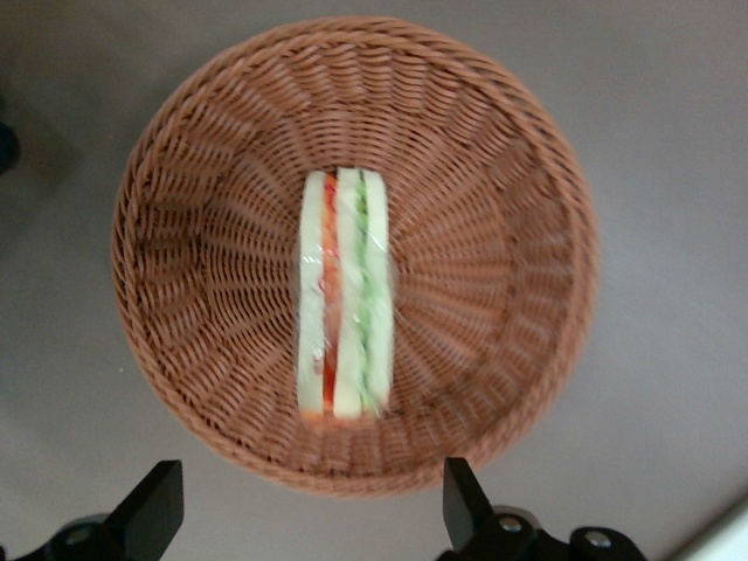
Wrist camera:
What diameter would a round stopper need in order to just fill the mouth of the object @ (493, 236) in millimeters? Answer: 272
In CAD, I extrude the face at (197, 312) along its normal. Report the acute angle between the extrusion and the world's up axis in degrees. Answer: 57
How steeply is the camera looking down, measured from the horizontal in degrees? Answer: 78
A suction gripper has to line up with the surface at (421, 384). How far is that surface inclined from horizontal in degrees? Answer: 4
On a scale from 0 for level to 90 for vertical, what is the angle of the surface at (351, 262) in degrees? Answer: 44
